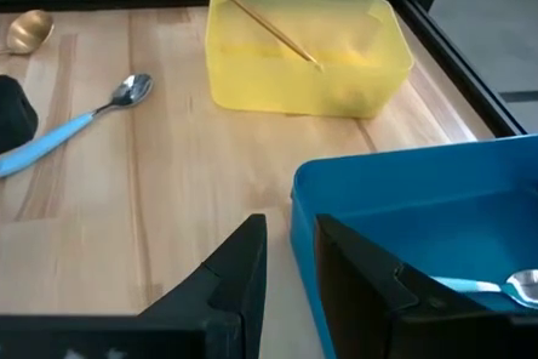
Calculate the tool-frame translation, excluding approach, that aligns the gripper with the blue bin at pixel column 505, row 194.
20.6 centimetres to the right, then 9.1 centimetres down
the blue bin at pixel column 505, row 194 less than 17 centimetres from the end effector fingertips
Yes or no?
no
